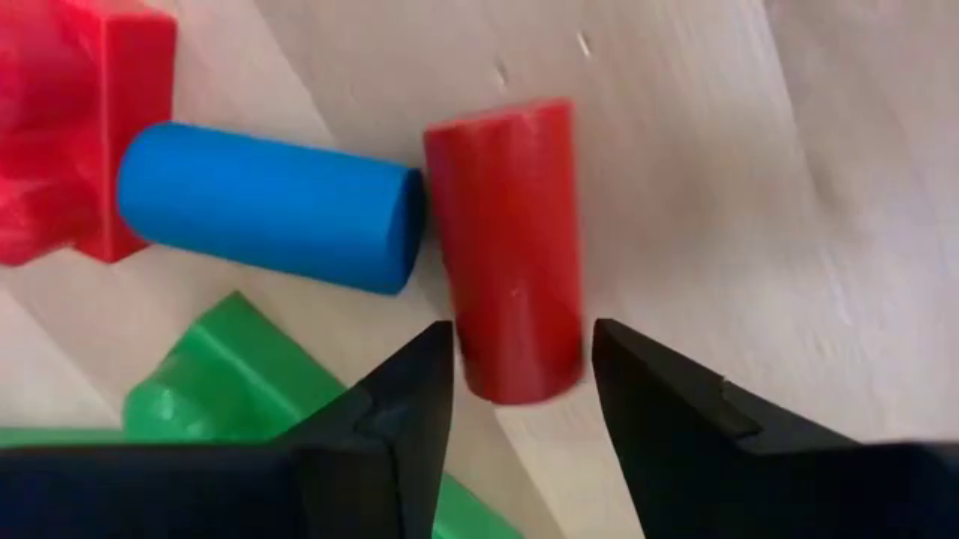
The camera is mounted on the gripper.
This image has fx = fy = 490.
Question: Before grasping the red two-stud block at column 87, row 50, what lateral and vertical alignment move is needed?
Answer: left: 9.3 centimeters; up: 6.3 centimeters

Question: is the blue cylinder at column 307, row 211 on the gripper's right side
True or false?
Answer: false

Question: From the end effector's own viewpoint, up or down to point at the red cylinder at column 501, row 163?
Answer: up

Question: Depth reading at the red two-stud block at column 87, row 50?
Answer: roughly 10.2 centimeters

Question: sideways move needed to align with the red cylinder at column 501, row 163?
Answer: left: 0.7 centimeters

